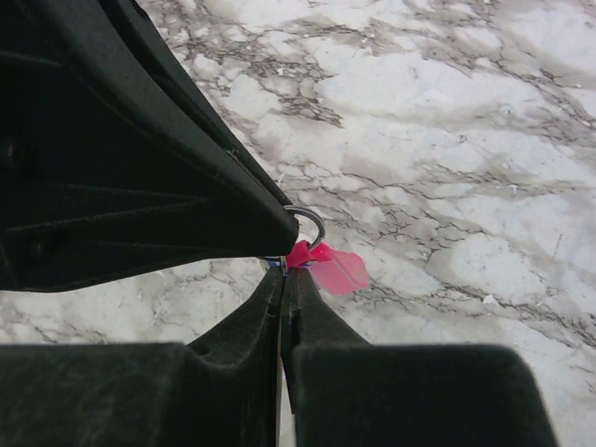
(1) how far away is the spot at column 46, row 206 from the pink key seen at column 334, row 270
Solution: 11.2 cm
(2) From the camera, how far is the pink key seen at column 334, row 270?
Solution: 17.1 cm
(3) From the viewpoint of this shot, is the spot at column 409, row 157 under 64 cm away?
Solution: Yep
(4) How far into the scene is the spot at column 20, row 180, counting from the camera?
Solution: 8.8 cm
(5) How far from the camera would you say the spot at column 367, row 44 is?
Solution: 37.5 cm
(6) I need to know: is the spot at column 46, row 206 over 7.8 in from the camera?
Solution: Nope
